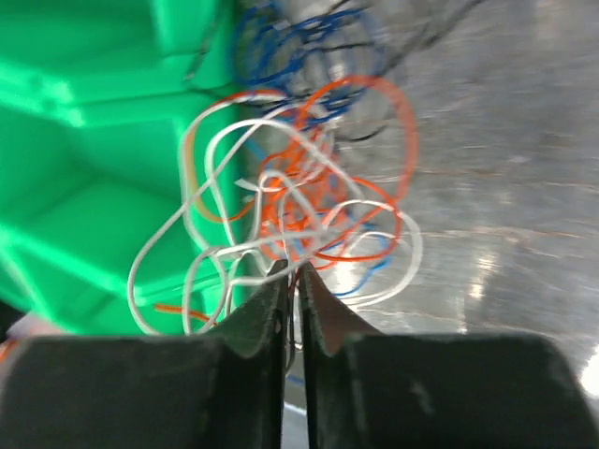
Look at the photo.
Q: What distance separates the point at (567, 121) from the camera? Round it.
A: About 0.15 m.
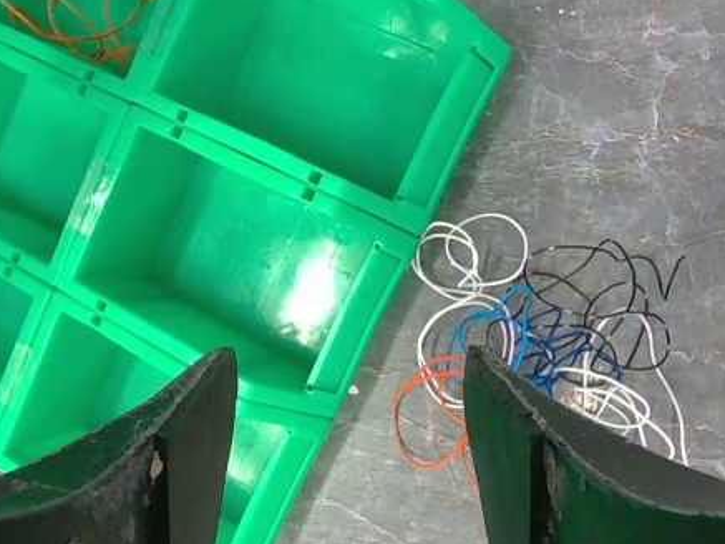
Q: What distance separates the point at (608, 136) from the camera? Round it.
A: About 0.39 m.
